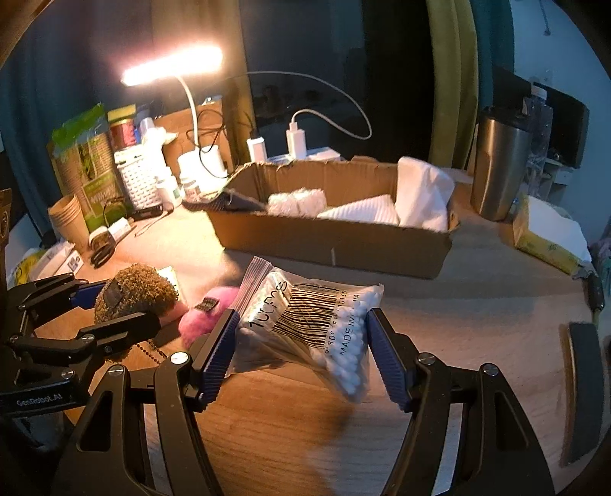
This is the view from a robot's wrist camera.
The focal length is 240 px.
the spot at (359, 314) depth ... 110 mm
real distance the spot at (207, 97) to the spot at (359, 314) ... 590 mm
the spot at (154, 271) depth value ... 134 mm
